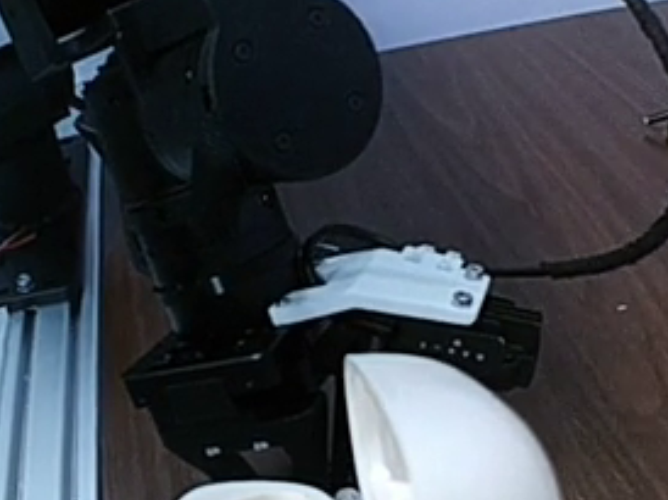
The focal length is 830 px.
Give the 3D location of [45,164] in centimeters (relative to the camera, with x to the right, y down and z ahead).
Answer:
(-19.2, -5.6, 52.7)

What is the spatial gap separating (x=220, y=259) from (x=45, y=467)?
178mm

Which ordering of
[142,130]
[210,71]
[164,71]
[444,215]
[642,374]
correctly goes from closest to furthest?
[210,71] < [164,71] < [142,130] < [642,374] < [444,215]

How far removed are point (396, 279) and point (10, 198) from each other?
1.099ft

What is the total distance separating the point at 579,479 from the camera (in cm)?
36.0

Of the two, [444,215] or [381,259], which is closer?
[381,259]

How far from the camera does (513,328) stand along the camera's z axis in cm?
28.1

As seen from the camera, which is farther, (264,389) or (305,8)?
(264,389)

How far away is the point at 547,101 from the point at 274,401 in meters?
0.413

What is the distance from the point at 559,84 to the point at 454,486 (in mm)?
609

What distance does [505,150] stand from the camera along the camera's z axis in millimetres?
574

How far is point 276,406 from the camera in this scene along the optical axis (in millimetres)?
292

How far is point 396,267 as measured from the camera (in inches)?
11.93

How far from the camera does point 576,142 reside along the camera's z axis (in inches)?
22.55

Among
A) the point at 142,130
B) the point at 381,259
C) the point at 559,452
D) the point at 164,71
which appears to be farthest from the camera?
the point at 559,452

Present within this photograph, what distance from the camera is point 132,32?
0.246 meters

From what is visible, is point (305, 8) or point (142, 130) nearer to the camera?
point (305, 8)

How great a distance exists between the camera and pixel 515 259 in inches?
19.02

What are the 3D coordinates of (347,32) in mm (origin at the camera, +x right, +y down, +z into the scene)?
(4, -62, 232)

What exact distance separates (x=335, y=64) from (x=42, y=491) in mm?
268

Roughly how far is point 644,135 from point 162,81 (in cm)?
43.0

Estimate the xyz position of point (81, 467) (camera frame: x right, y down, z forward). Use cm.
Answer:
(-12.3, 10.9, 38.9)

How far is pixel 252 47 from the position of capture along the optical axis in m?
0.217
